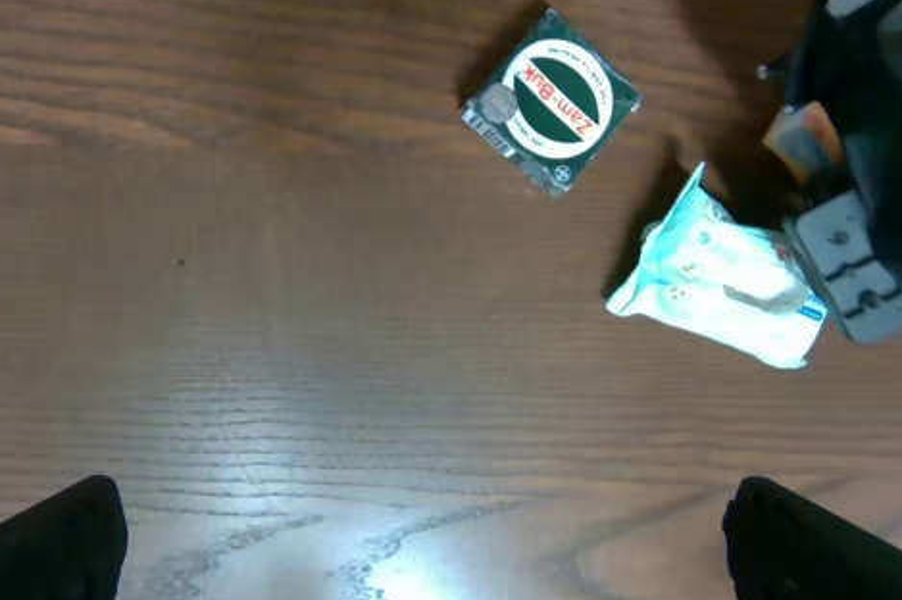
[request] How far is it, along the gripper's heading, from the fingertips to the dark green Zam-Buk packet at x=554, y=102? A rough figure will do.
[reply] 9 in
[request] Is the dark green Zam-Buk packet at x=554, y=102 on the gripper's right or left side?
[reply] right
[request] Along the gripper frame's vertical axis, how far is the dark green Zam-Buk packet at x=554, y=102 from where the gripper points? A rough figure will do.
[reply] up 1 in
